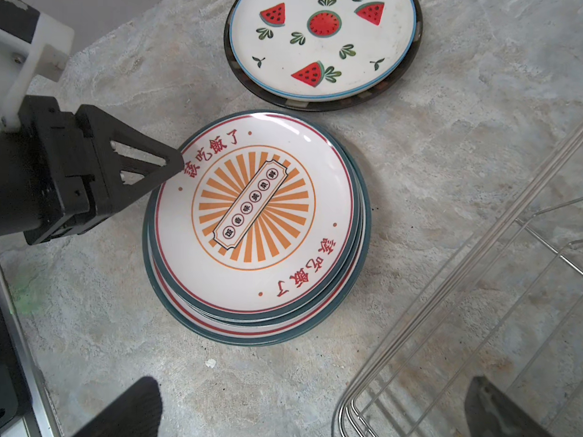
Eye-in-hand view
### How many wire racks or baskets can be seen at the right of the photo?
Just one

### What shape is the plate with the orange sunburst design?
Round

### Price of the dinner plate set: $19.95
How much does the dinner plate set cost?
$19.95

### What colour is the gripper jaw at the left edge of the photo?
The gripper jaw is black.

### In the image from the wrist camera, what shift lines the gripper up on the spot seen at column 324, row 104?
0.9 inches right; 1.6 inches up

